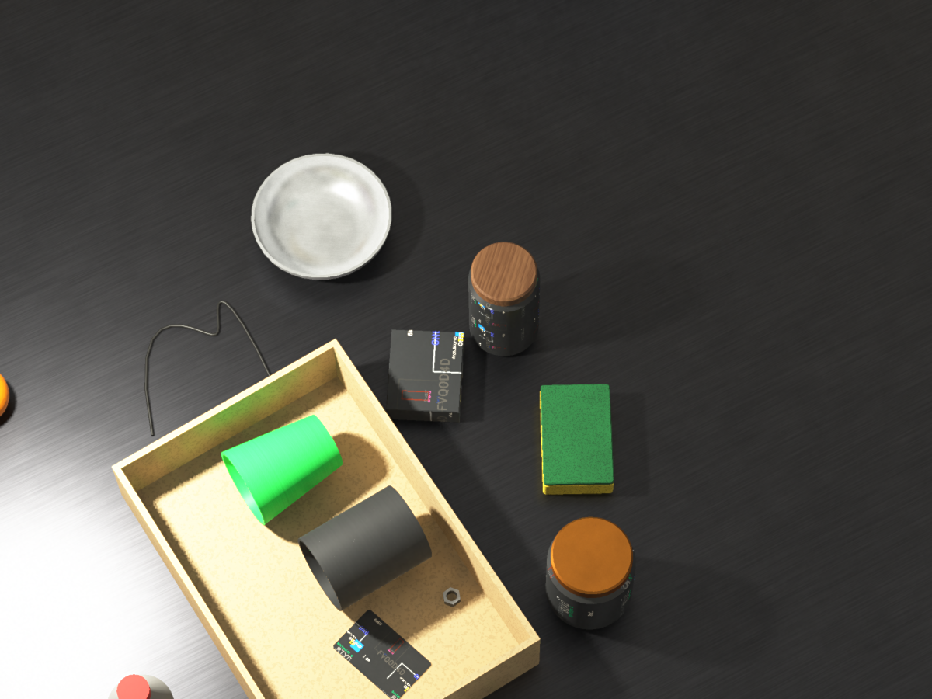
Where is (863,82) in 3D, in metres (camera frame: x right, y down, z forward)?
(0.435, -0.292, 2.857)

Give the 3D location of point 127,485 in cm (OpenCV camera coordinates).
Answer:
(-33.5, 13.5, 258.4)

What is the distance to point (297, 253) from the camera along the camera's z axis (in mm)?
2771

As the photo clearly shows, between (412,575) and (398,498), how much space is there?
10.3cm

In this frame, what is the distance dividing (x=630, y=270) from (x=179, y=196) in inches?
19.29

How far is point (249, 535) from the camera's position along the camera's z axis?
2637 millimetres

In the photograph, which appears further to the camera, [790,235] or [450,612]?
[790,235]

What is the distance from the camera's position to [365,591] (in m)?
2.55

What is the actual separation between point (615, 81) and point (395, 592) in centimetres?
63.7

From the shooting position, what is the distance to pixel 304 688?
8.425 ft

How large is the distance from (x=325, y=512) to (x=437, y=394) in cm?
16.7

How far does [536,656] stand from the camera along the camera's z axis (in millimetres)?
2553

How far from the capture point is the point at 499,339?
2678mm

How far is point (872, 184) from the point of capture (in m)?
2.80

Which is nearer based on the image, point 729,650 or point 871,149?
point 729,650

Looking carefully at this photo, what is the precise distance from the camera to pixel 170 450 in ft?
8.61
